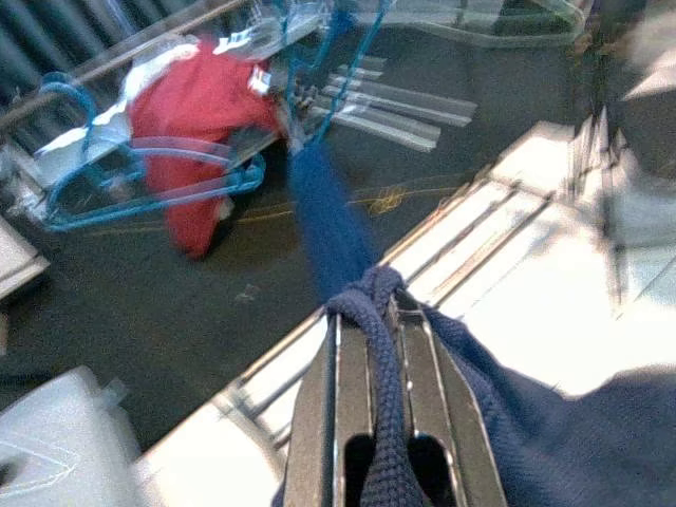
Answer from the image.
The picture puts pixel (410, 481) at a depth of 7 cm.
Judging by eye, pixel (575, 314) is 108 cm from the camera.
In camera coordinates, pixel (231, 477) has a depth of 105 cm.
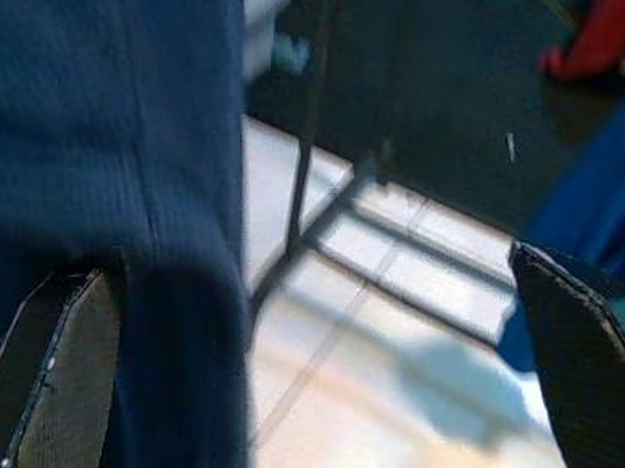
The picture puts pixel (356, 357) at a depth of 97 cm.
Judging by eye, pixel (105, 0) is 10 cm from the camera.
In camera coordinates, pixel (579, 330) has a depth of 9 cm.
